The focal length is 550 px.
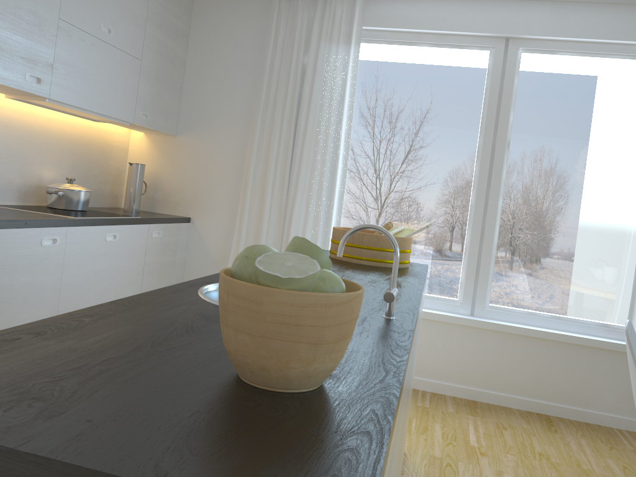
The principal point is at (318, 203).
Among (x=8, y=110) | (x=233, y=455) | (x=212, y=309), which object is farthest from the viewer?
(x=8, y=110)

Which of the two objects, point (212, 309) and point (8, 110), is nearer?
point (212, 309)

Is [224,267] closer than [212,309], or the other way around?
[212,309]

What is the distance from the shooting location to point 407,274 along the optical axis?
2.22 metres

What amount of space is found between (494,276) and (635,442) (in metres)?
1.25

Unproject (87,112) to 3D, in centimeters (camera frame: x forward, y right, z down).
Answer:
(318, -133, -53)

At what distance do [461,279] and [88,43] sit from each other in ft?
9.11

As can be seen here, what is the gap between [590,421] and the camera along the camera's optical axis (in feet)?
11.6

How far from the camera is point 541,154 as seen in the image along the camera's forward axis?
12.2 feet

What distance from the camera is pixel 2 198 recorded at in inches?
123

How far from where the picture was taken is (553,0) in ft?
11.9

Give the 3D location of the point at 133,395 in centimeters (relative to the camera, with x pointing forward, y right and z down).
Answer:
(65, -22, 23)

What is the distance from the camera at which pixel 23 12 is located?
260 centimetres

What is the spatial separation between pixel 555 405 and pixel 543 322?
1.76 feet

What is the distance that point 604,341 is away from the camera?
3.48m

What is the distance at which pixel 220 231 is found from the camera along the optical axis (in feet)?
13.5

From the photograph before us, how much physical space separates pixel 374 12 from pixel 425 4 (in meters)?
0.35

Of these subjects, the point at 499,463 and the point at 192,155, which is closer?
the point at 499,463

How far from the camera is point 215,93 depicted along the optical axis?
4.14 metres

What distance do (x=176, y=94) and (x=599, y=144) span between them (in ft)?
9.83

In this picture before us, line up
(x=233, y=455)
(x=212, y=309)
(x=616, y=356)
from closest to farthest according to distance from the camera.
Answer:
(x=233, y=455) → (x=212, y=309) → (x=616, y=356)

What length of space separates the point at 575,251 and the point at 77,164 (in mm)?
3390

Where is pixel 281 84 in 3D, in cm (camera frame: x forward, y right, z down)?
(396, -27, -86)
